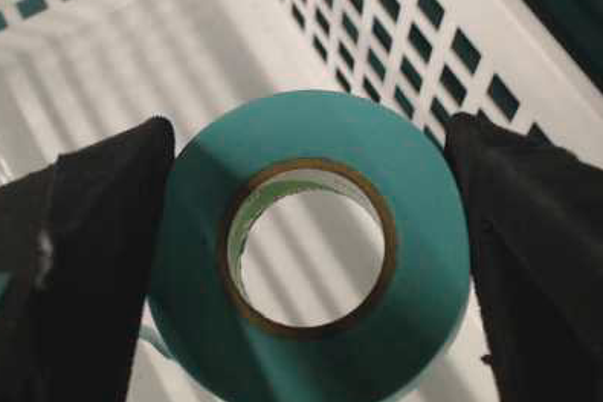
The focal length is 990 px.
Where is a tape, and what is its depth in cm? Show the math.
Position in the image: (286, 144)
Edges: (159, 231), (469, 282)
Apparent size = √((469 − 159)² + (282 − 231)²) = 314 px
Real size ≈ 4.5 cm
Depth = focal length × real size ÷ apparent size = 990 × 4.5 ÷ 314 = 14.2 cm
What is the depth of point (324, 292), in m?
0.319
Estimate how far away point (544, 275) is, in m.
0.117
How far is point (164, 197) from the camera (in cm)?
14.5
